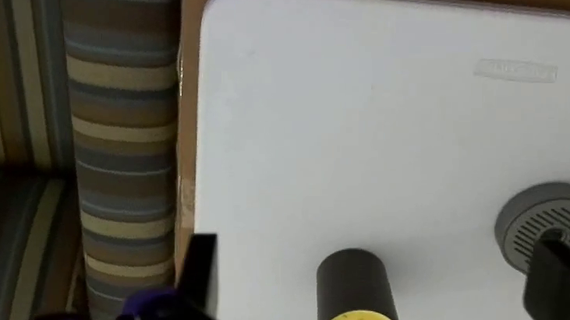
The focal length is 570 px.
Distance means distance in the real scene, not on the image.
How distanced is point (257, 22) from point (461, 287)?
0.41 meters

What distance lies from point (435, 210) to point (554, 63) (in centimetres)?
19.3

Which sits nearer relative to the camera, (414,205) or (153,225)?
(414,205)

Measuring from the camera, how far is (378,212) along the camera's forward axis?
64.9 cm

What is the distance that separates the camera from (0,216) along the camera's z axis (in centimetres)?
84.9

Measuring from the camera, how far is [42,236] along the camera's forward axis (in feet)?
2.76

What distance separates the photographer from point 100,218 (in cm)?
74.1

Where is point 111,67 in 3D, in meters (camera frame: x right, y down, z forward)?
(-0.193, -0.103, 0.639)

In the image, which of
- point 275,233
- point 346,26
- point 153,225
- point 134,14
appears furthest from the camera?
point 153,225

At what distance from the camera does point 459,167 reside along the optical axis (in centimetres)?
61.7

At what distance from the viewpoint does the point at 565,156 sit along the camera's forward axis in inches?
23.99

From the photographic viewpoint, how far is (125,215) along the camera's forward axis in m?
0.73

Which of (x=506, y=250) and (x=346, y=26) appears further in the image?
(x=506, y=250)

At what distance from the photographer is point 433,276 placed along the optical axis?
0.69m

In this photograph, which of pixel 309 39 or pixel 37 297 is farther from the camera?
pixel 37 297

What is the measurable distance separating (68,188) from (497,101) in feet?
2.13

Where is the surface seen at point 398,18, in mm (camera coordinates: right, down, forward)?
(105, -131, 542)

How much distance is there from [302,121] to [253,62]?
0.263 ft

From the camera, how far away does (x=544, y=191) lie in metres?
0.61

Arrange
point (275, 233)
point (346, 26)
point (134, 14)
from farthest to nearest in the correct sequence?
point (275, 233) → point (134, 14) → point (346, 26)

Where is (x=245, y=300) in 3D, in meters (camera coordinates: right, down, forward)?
(-0.051, 0.181, 0.721)

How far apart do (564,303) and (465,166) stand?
492mm

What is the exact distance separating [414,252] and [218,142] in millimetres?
267
